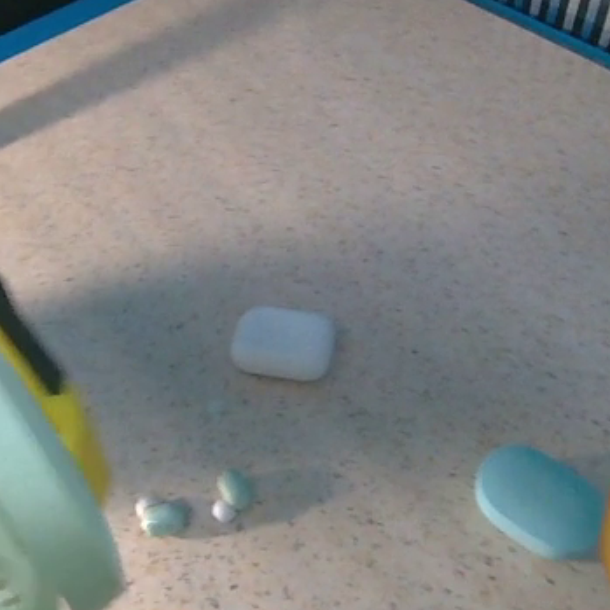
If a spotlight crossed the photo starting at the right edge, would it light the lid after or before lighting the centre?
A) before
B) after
B) after
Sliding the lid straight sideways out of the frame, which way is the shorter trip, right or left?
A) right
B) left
B) left
